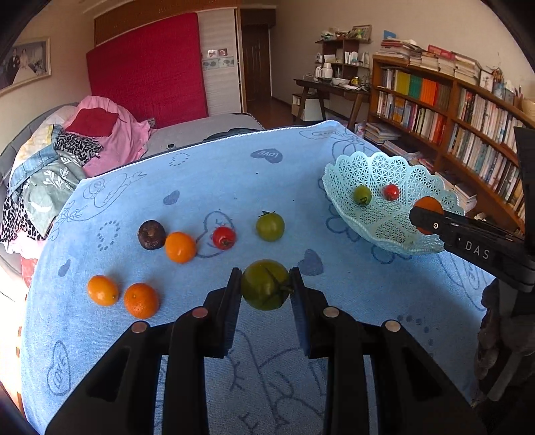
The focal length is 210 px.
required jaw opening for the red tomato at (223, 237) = 2.9 cm
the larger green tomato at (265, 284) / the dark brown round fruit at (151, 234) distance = 20.6 cm
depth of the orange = 22.2 cm
